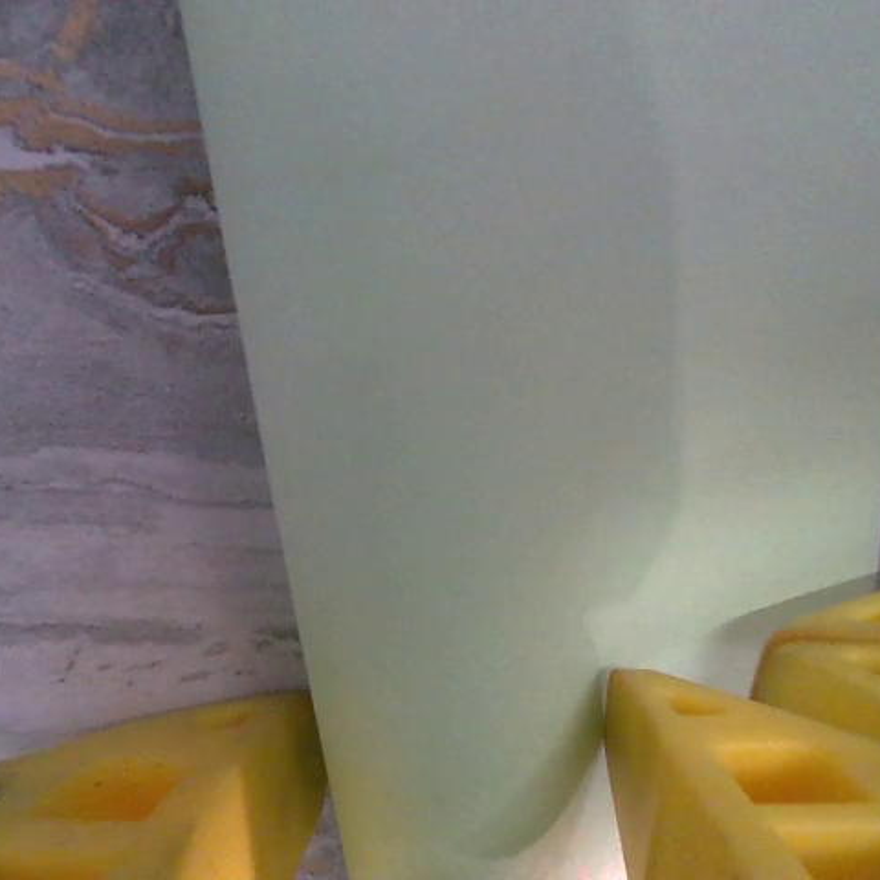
Under 2 centimeters from my fingertips to the paper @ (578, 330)? Return JSON.
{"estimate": false}
